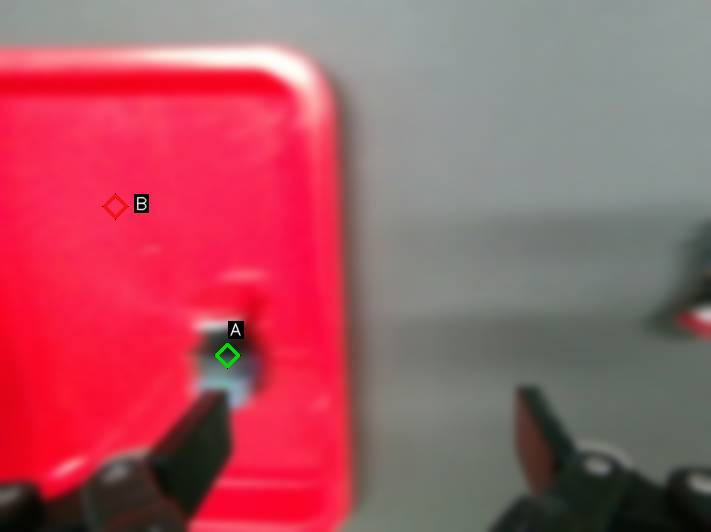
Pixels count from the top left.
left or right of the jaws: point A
Left.
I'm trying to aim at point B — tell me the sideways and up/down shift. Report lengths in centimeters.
Left by 18.4 cm / up by 6.8 cm.
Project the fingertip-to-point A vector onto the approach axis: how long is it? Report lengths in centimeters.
Around 14.8 cm.
